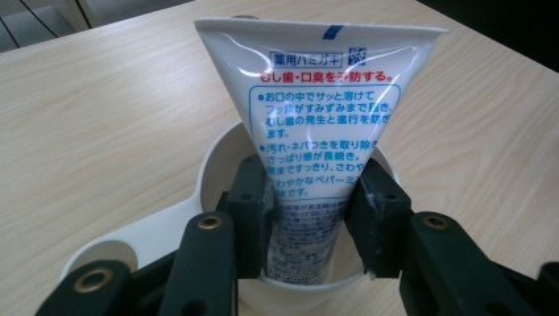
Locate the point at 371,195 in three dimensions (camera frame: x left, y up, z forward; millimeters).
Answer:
(-25, -10, 79)

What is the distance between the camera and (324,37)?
0.07m

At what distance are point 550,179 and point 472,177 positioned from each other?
6.9cm

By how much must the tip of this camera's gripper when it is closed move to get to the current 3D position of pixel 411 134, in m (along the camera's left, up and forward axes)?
(-0.109, 0.028, 0.142)

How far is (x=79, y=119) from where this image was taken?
0.24 m

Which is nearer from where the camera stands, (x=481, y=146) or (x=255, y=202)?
(x=255, y=202)

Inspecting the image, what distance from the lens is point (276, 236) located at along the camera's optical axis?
0.09 metres

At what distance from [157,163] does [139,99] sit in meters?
0.08

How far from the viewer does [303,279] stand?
9.3 centimetres

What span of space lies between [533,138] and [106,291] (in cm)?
34.5

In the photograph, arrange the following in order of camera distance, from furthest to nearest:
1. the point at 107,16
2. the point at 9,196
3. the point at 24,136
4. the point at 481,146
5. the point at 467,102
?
the point at 107,16, the point at 467,102, the point at 481,146, the point at 24,136, the point at 9,196

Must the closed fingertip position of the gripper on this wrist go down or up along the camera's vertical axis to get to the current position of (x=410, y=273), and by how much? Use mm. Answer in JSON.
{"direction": "down", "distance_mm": 21}

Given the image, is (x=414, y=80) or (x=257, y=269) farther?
(x=414, y=80)

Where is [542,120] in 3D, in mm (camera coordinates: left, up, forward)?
(-260, 38, 281)

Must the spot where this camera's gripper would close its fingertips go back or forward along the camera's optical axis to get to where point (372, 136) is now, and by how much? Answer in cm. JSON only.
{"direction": "back", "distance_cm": 3.4}

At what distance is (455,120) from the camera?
0.27 m

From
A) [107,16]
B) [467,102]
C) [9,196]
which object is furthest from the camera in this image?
[107,16]

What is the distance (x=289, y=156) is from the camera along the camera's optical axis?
0.08 m

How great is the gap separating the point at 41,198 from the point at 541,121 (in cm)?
43.5

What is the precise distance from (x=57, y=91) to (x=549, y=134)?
458 mm

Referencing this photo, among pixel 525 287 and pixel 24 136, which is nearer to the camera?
pixel 525 287

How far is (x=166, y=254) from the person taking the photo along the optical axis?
7.2 centimetres

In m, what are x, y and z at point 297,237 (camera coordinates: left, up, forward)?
(-0.005, -0.025, 0.088)

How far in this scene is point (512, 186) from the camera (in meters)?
0.23

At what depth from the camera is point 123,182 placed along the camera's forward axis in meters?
0.21

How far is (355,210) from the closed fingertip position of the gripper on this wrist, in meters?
0.03

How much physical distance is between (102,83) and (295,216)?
0.26 meters
